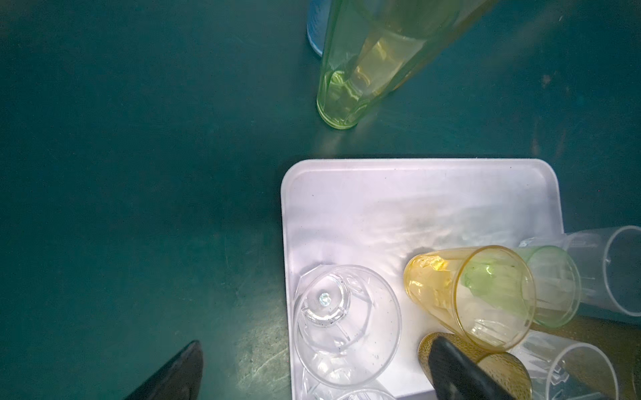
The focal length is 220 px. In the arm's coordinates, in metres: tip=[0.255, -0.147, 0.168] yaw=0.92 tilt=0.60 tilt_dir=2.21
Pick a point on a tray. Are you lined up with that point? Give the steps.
Tray: at (368, 213)
Spot straight below the gripper: (287, 286)
Error right in the image ~ 0.094 m
Error up in the image ~ 0.076 m
Image right, in the arm's axes = (cos(yaw), sin(yaw)) = (cos(0.92), sin(0.92)) = (0.606, 0.796)
Image up, in the arm's axes = (-sin(yaw), cos(yaw)) = (-0.796, 0.606)
Move = error right * image right + error up * image up = 0.094 * (0.606, 0.796) + 0.076 * (-0.796, 0.606) = (-0.004, 0.121) m
New position = tip + move = (0.255, -0.147) + (-0.004, 0.121) = (0.251, -0.026) m
Length of the move = sqrt((-0.004)**2 + 0.121**2) = 0.121 m
Lined up (within 0.02 m)? 0.121 >= 0.02, so no
